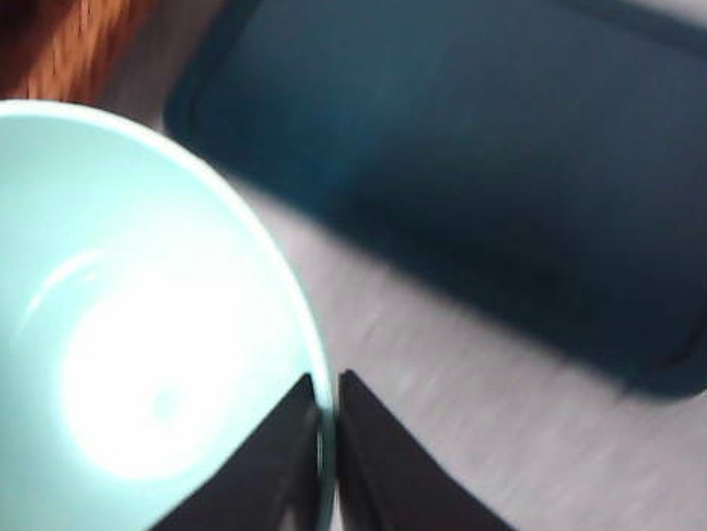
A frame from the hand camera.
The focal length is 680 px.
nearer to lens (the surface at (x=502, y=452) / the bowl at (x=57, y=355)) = bowl at (x=57, y=355)
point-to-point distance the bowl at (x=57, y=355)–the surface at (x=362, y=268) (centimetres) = 16
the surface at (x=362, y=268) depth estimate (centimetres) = 30
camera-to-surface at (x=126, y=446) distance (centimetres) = 17
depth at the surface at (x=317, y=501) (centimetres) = 11
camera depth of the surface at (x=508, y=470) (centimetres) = 28
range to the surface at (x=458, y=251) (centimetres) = 30
